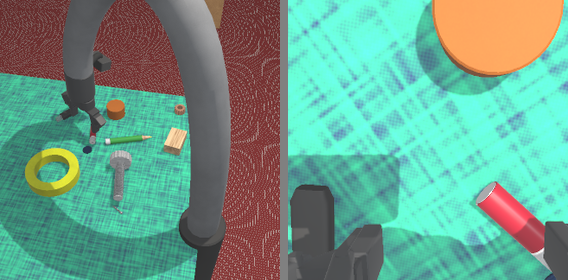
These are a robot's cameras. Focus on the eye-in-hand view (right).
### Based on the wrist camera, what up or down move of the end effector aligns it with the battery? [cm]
Up 0.6 cm

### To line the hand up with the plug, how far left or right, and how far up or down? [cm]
Left 6.9 cm and up 0.3 cm

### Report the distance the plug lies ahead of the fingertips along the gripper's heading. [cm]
~1.8 cm

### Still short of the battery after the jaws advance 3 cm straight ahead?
No

